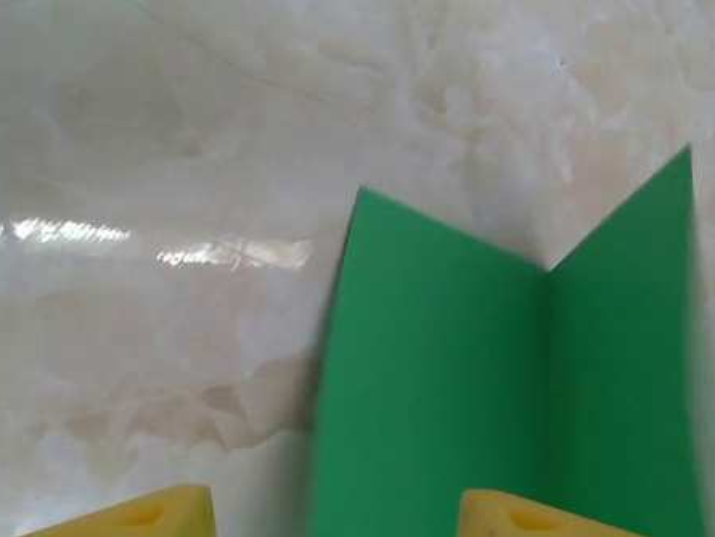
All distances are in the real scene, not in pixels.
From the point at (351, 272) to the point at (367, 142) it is 4 cm.
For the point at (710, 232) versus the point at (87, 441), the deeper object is the point at (710, 232).
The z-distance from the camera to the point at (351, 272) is 20 cm.
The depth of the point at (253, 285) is 18 cm.
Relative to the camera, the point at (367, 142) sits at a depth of 20 cm.
